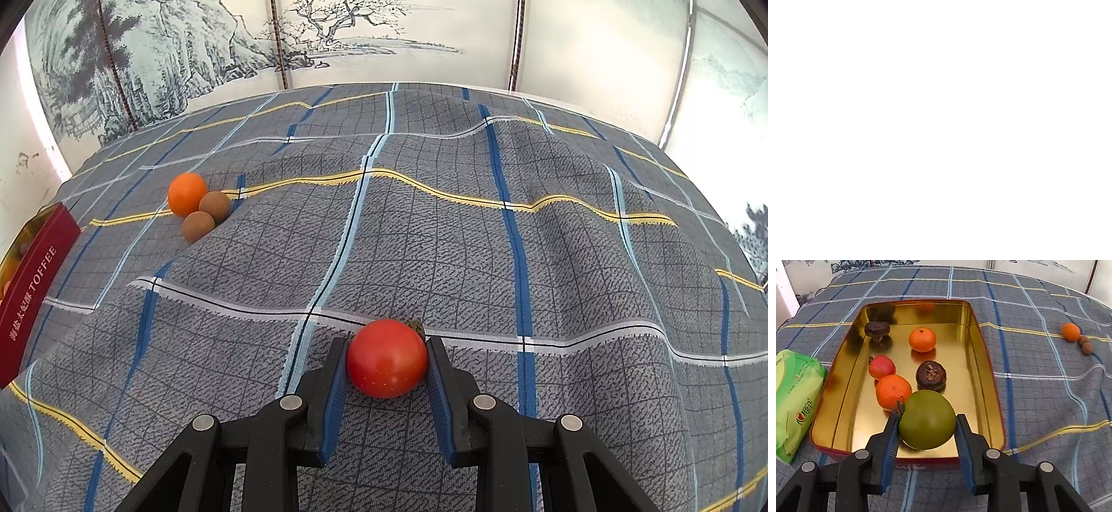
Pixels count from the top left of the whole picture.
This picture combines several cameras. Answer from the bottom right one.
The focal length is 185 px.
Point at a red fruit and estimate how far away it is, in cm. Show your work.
Pixel: (882, 367)
Edge pixels: (868, 371), (893, 362)
Size in the image = sqrt((893 - 868)^2 + (371 - 362)^2) = 27 px
True size: about 3.3 cm
Distance from the camera = focal length * true size / size in the image = 185 * 3.3 / 27 = 22.6 cm
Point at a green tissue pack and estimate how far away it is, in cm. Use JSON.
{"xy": [780, 402], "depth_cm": 15.6}
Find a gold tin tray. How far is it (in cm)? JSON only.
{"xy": [977, 354], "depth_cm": 24.3}
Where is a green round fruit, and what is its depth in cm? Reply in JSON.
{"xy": [927, 419], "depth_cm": 9.7}
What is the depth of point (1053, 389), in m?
0.220
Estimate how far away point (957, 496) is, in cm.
14.5
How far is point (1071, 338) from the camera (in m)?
0.275
